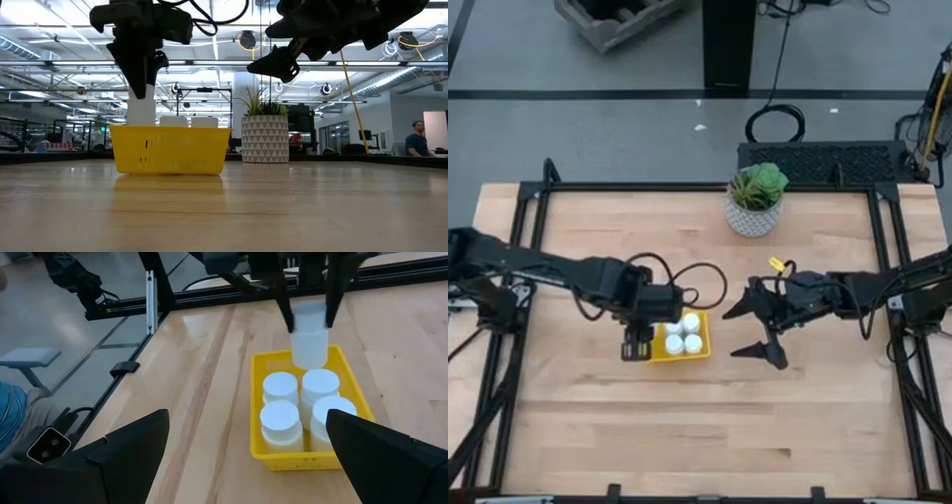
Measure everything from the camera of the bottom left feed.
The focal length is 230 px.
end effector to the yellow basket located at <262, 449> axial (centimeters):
8.5
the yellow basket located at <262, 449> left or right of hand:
right
